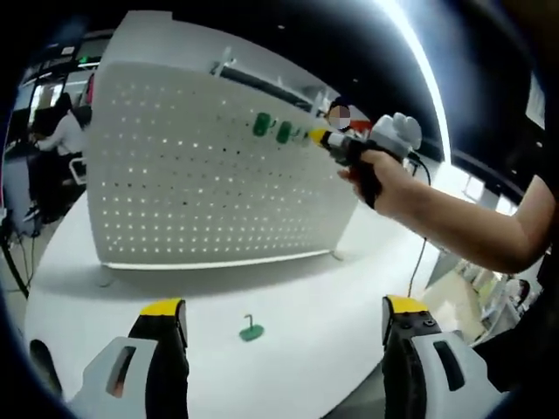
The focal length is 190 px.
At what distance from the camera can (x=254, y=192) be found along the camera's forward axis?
363 millimetres

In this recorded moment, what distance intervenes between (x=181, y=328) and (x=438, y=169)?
5935mm

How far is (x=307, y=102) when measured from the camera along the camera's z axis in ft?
7.959

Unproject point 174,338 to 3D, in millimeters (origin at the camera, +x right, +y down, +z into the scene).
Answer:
(-50, 57, 60)

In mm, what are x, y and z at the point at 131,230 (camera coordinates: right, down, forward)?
(-271, 29, 251)

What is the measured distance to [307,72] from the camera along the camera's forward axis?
263.7 cm

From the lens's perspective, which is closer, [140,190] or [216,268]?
[140,190]

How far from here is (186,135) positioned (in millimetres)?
242

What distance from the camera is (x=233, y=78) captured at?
1.938 m

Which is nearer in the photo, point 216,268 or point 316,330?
point 316,330

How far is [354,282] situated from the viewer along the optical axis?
51.4cm

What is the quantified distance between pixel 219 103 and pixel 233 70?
2.106 meters

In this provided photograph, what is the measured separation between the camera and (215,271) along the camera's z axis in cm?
38.5

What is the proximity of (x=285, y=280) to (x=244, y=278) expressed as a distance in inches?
4.08

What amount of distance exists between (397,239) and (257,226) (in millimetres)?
1126

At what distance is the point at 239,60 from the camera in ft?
6.621

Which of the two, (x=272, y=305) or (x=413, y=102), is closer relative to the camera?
(x=272, y=305)

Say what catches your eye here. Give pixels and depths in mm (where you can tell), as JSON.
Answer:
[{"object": "white table", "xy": [306, 305], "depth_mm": 377}, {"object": "desk", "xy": [17, 173]}, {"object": "white pegboard", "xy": [201, 166], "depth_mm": 281}, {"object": "loose green hook", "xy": [251, 331], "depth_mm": 272}, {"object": "cable", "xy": [418, 267]}]
